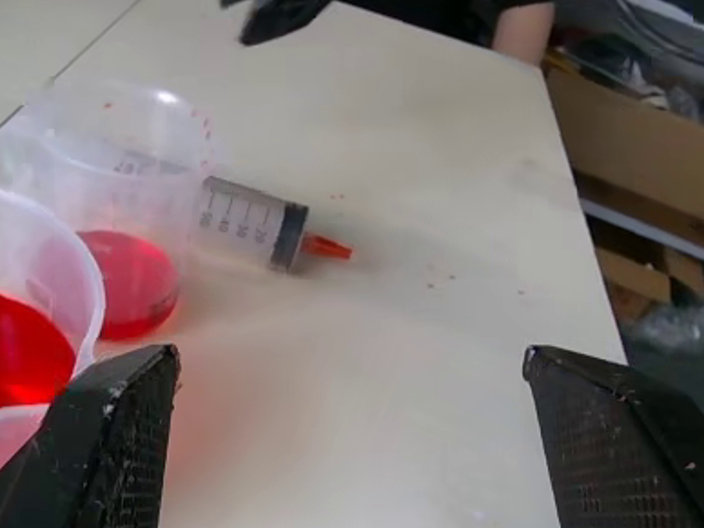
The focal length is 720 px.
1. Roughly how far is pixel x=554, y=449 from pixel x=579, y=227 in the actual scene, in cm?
Roughly 47.1 cm in a straight line.
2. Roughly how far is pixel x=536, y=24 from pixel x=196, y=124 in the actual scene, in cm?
Roughly 82.9 cm in a straight line.
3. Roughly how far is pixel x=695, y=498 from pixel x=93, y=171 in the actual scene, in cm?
Roughly 23.4 cm in a straight line.
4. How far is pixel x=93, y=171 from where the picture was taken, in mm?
Approximately 256 mm.
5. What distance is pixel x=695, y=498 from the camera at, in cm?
Roughly 6.6 cm from the viewpoint.
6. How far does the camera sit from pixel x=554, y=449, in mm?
About 96 mm from the camera.
